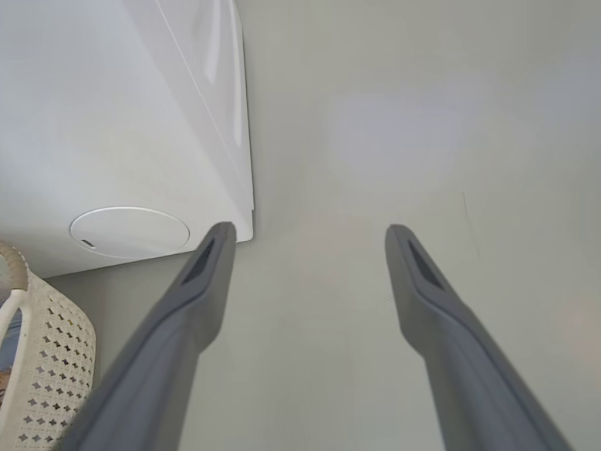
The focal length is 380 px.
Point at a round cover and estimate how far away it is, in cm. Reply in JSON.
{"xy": [128, 232], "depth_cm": 34.7}
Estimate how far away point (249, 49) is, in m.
0.608
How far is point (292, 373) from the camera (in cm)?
33.7
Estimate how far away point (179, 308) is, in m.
0.071
